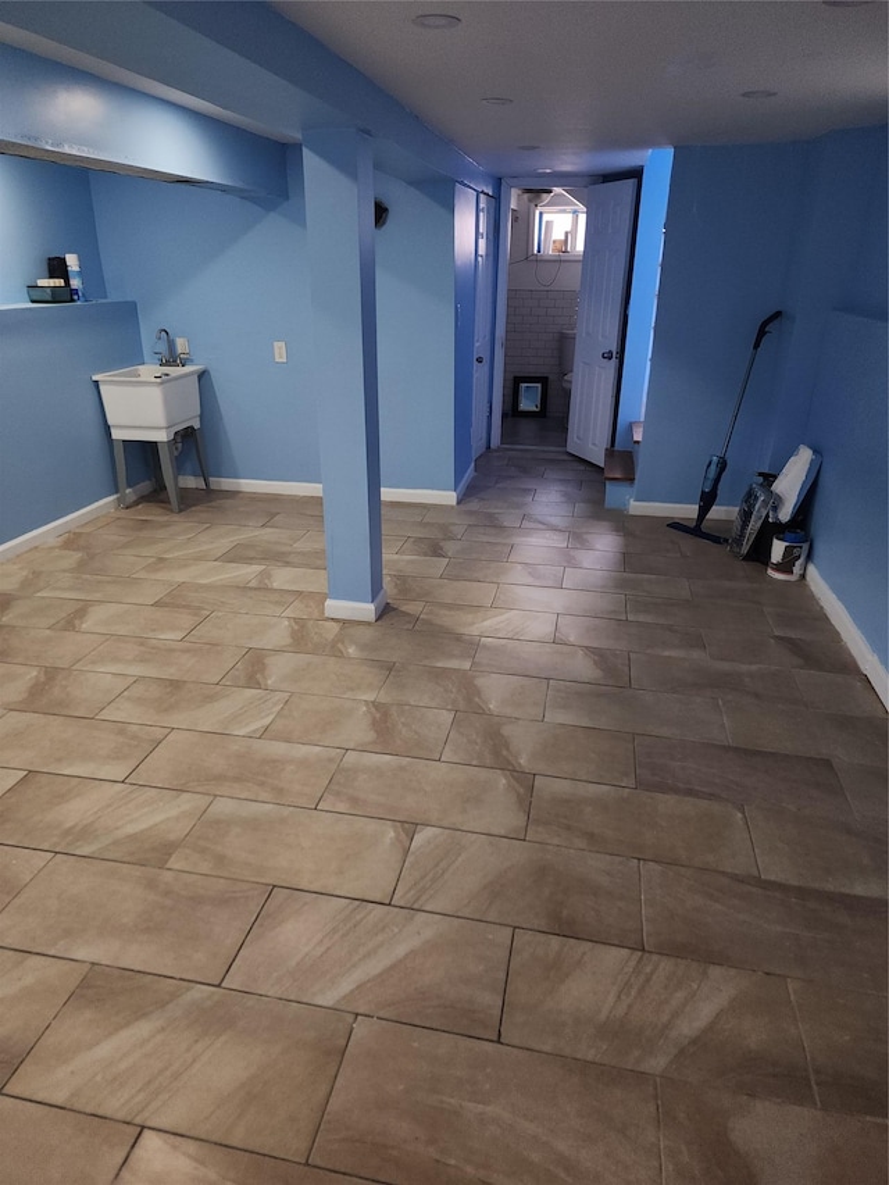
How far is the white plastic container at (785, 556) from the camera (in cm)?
420.7
